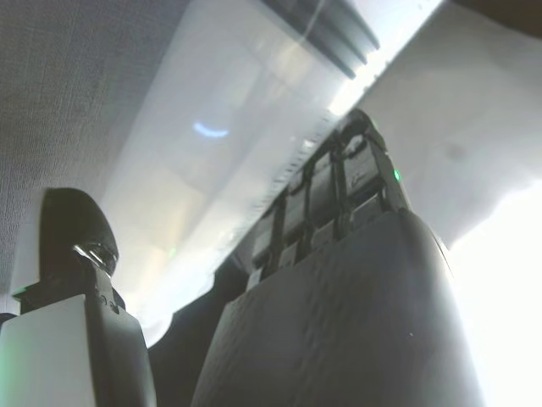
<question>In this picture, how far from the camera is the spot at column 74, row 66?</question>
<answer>9.1 cm</answer>
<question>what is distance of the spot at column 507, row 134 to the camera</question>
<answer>38.9 cm</answer>
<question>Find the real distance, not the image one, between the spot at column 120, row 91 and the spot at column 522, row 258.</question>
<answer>56.2 cm</answer>
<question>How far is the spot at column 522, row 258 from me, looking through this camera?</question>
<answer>44.1 cm</answer>
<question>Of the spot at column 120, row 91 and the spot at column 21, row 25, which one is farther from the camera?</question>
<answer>the spot at column 120, row 91</answer>
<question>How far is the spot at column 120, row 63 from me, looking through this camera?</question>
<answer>10.1 cm</answer>
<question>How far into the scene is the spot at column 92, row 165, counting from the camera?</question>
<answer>12.8 cm</answer>
